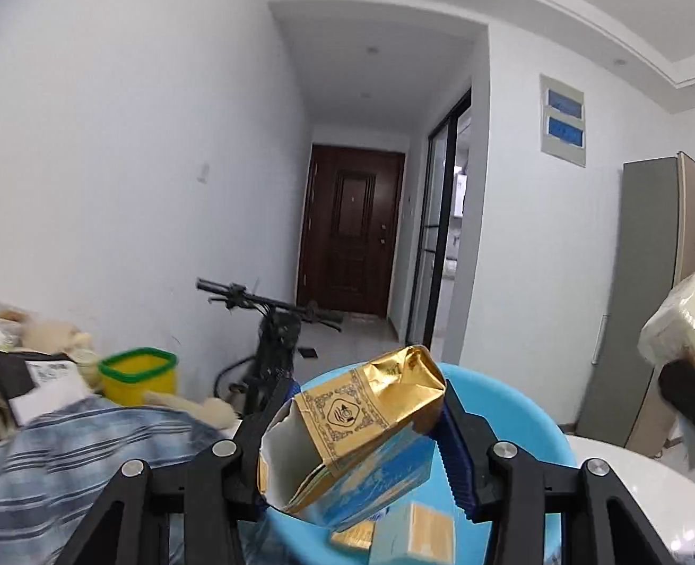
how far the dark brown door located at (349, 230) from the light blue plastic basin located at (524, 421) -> The actual distance between the dark brown door located at (349, 230) and the light blue plastic basin located at (524, 421) is close to 395.8 centimetres.
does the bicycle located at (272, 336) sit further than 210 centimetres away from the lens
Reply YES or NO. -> NO
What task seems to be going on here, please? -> The gripper seems to be moving a small package into or out of a blue basin.
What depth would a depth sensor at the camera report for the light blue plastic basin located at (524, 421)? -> The distance from the camera to the light blue plastic basin located at (524, 421) is 30.7 centimetres.
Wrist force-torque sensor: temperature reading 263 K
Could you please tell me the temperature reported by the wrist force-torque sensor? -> The wrist force-torque sensor reports a temperature of 263 K.
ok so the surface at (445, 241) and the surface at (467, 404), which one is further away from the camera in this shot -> Of the surface at (445, 241) and the surface at (467, 404), the one sitting further away is the surface at (445, 241).
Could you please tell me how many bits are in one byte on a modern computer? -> Eight bits
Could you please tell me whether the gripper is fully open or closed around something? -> Closed around something
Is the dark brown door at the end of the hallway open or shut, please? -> Shut
